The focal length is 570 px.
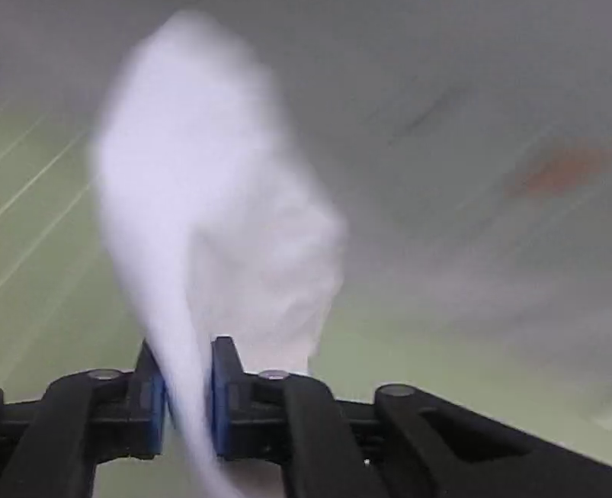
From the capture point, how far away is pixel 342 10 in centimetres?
42.0

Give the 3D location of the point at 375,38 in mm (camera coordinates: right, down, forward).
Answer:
(59, -164, 428)

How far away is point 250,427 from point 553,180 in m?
0.442

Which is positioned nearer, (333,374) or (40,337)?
(40,337)

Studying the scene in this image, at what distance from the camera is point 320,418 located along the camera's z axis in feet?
0.291

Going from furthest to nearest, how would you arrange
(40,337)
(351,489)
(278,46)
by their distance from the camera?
(278,46) → (40,337) → (351,489)

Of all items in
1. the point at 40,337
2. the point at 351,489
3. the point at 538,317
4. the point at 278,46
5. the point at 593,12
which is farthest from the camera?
the point at 538,317

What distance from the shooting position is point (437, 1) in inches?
15.62

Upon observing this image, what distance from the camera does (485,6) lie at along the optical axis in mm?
389

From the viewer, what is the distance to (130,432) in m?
0.092

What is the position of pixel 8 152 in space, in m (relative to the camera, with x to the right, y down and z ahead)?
(-0.233, -0.075, 0.401)

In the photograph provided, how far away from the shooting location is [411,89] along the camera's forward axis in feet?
1.460

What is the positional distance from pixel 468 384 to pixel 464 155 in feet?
0.619

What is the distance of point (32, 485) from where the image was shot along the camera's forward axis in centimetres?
6.1

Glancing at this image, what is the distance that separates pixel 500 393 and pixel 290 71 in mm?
325

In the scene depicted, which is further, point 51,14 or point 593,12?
point 51,14

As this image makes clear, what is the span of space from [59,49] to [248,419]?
478 millimetres

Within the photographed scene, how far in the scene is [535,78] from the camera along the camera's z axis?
0.414m

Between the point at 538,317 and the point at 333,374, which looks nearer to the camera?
the point at 333,374

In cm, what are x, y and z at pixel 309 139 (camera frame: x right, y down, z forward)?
(0.4, -9.4, 48.9)

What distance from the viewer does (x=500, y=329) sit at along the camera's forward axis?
1.711 feet

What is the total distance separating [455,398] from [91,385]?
38.1 cm

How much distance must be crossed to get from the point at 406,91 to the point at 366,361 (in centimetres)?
21.4
